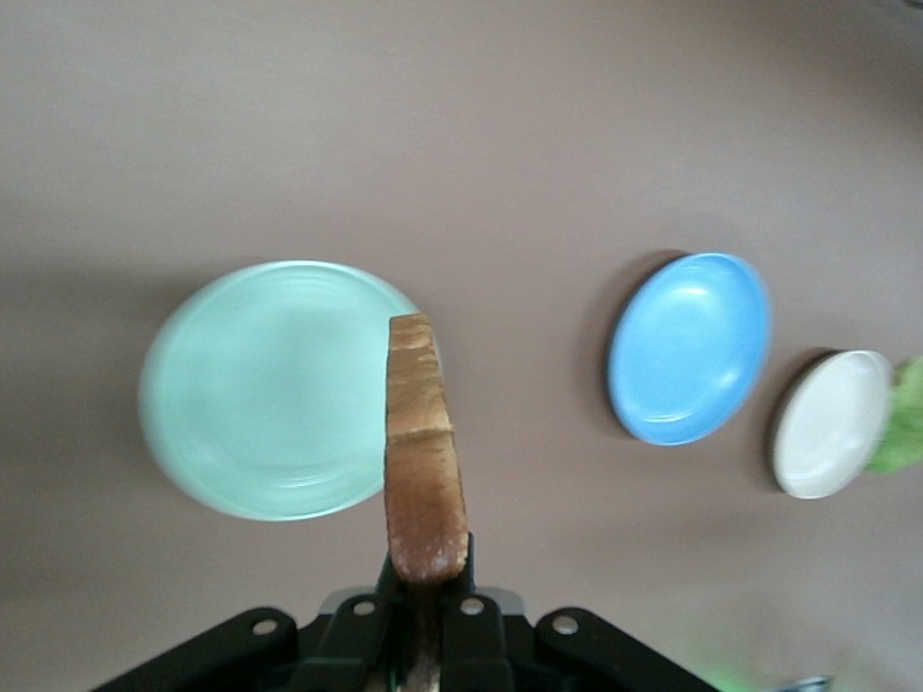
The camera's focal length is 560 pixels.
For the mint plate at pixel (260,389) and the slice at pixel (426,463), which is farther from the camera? The mint plate.
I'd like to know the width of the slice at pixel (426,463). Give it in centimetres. Approximately 1.7 cm.
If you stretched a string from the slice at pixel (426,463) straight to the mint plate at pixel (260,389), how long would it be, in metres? Approximately 0.314 m.
